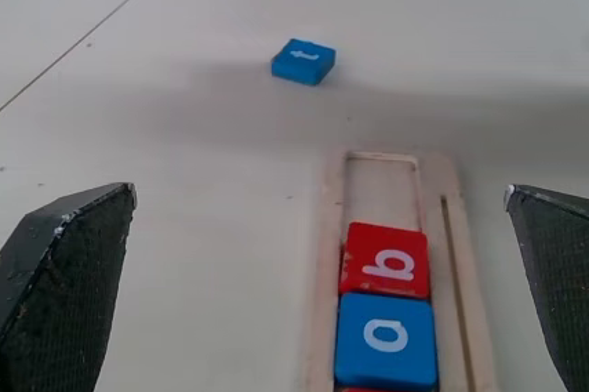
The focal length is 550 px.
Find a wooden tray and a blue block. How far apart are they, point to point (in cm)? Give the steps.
Wooden tray: at (377, 188), depth ≈ 23.8 cm
Blue block: at (386, 351), depth ≈ 17.0 cm
Offset in the image plane ≈ 5.0 cm
Depth offset = 23.8 - 17.0 = 6.8 cm
Distance = √(offset in the image plane² + depth offset²) = √(5.0² + 6.8²) = 8.4 cm
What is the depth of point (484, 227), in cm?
22.3
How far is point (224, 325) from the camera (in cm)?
18.2
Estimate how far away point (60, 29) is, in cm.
35.5
